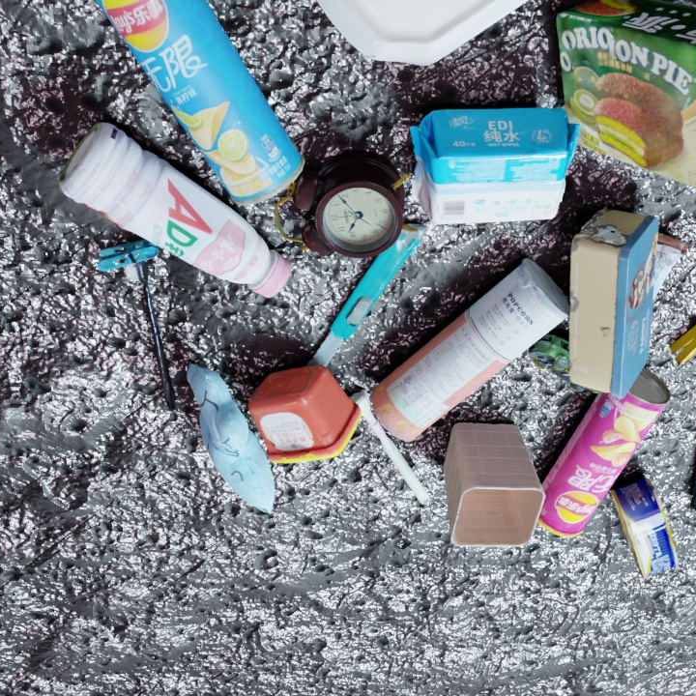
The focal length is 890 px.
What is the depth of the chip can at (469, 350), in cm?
88.1
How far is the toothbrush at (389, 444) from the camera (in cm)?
98.5
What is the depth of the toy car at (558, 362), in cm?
92.9
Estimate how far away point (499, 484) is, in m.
0.923
